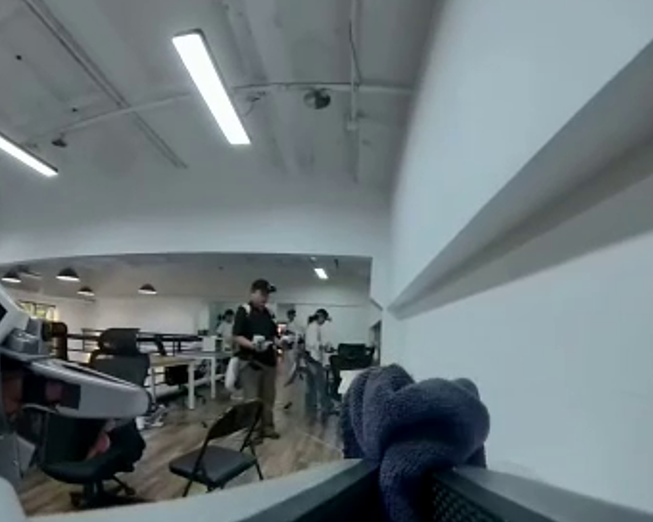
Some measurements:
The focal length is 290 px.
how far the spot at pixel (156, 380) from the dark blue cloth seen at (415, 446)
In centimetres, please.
523 cm

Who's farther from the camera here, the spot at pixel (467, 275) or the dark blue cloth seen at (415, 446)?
the spot at pixel (467, 275)

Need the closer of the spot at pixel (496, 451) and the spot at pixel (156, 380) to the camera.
the spot at pixel (496, 451)

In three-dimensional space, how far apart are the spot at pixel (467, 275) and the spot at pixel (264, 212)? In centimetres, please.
281 cm

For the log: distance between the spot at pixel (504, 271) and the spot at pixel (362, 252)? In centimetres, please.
253 cm

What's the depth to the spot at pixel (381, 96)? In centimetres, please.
231 cm

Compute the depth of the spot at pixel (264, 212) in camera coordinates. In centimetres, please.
353 cm

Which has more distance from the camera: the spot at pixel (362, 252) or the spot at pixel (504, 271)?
the spot at pixel (362, 252)

